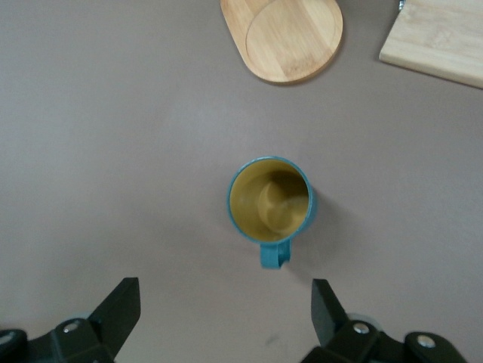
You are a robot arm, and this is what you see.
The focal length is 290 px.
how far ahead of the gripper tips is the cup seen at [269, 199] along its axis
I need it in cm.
Approximately 20.6 centimeters.
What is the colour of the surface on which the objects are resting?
Grey
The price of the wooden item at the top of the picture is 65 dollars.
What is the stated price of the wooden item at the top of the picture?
The stated price is 65 dollars.
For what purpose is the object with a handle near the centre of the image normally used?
Holding beverages for drinking
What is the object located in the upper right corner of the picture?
It is a light-coloured wooden board.
